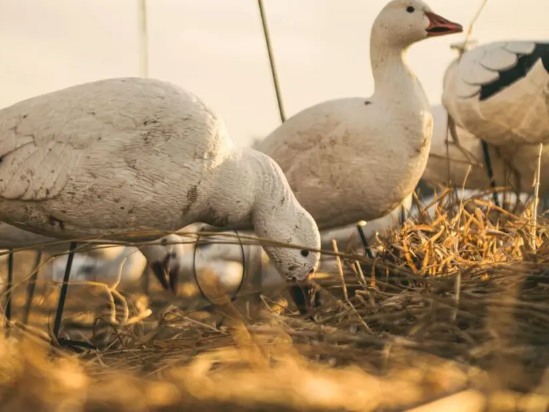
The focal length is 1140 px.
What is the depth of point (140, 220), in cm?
153.9
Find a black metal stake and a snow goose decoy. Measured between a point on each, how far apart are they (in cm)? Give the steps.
Black metal stake: at (64, 291), depth ≈ 162.2 cm
Snow goose decoy: at (110, 169), depth ≈ 151.3 cm
Gap across the image ≈ 18.7 cm
Depth gap = 162.2 - 151.3 = 10.9 cm
Distance = √(gap across the image² + depth gap²) = √(18.7² + 10.9²) = 21.6 cm
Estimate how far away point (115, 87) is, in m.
1.573
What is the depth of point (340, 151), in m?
2.044
